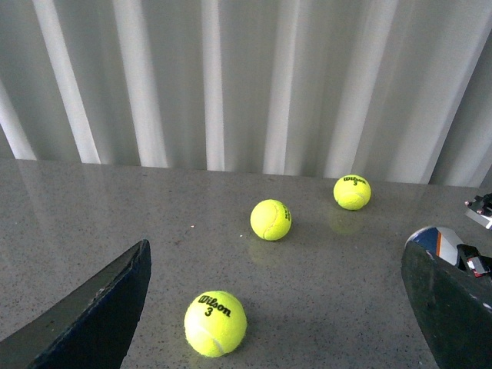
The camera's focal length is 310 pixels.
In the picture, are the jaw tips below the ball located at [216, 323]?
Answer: no
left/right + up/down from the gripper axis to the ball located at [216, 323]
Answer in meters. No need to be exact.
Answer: left 0.04; down 0.21
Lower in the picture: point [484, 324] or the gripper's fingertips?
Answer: point [484, 324]
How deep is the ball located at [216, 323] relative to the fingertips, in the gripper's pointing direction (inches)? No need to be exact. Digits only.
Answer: 5
